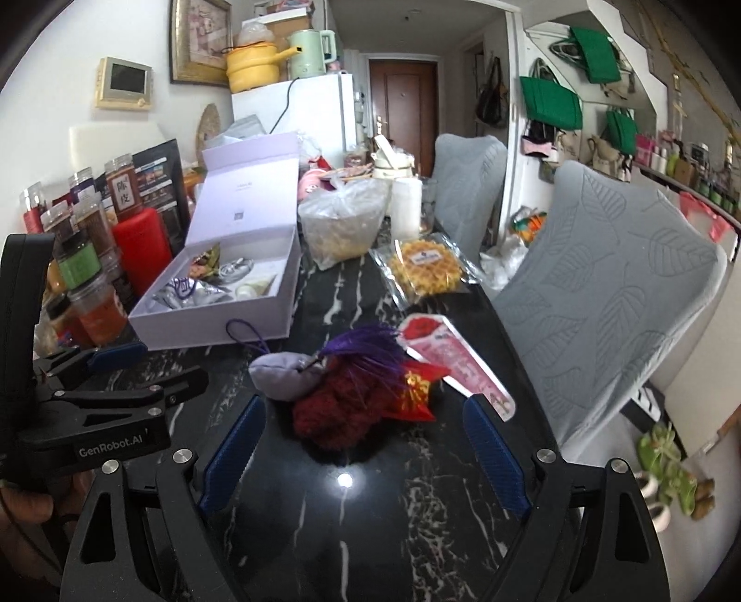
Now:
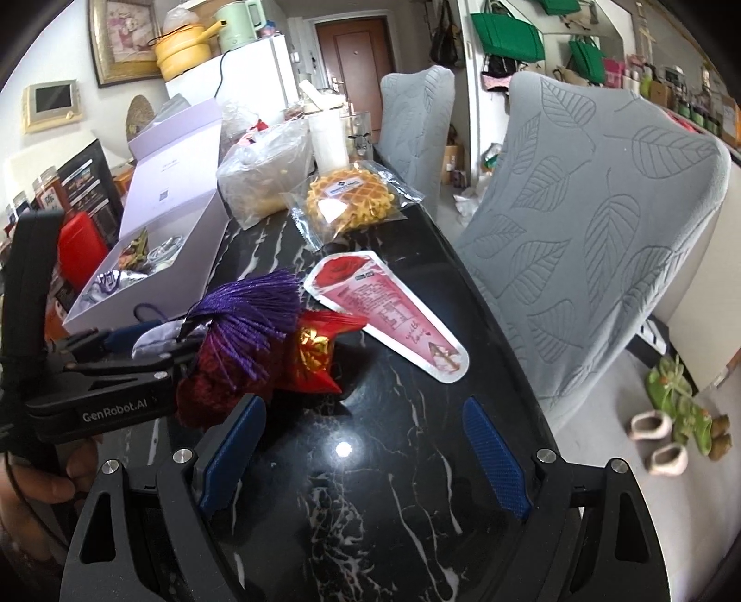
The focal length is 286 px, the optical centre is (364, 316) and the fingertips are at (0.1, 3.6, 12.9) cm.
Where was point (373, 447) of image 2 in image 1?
[452, 460]
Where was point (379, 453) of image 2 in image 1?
[457, 464]
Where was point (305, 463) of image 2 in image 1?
[404, 470]
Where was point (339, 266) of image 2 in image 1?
[420, 325]
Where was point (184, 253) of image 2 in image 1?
[282, 284]
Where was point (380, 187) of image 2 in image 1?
[454, 264]
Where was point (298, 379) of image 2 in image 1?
[402, 410]
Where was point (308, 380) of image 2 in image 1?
[411, 411]
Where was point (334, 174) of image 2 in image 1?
[417, 243]
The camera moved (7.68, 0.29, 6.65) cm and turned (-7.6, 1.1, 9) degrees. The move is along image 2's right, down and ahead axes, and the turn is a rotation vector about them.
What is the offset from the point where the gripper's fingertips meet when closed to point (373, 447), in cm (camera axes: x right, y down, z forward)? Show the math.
In image 1: (452, 460)
Lens distortion: too large to triangulate
Estimated depth ≈ 14.8 cm
Right of the camera ≈ 0.5 cm
Down from the camera ≈ 7.3 cm
Offset = (right, down, depth) - fingertips = (0.5, 7.3, 14.8) - (0.1, 3.6, 12.9) = (0.4, 3.7, 1.9) cm
Between the fingers? no
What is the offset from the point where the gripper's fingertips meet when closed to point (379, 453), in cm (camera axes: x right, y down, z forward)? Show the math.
In image 1: (457, 464)
Lens distortion: too large to triangulate
Estimated depth ≈ 14.5 cm
Right of the camera ≈ 0.9 cm
Down from the camera ≈ 7.6 cm
Offset = (right, down, depth) - fingertips = (0.9, 7.6, 14.5) - (0.1, 3.6, 12.9) = (0.8, 4.0, 1.6) cm
Between the fingers? no
